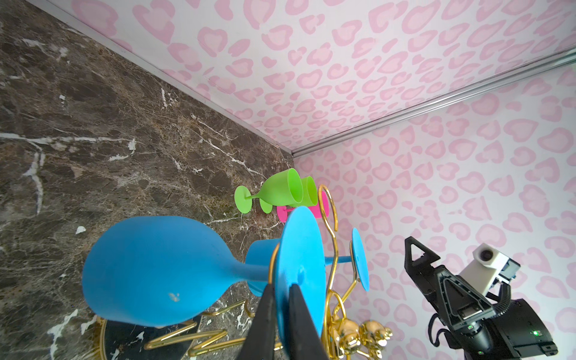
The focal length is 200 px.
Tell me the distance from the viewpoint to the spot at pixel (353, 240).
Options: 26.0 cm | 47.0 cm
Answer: 26.0 cm
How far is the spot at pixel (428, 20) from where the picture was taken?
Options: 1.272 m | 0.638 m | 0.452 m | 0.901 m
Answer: 0.452 m
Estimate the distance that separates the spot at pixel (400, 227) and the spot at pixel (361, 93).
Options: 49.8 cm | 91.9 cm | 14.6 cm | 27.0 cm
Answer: 49.8 cm
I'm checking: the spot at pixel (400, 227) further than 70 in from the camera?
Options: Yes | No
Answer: No
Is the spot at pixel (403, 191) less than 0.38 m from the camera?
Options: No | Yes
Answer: No
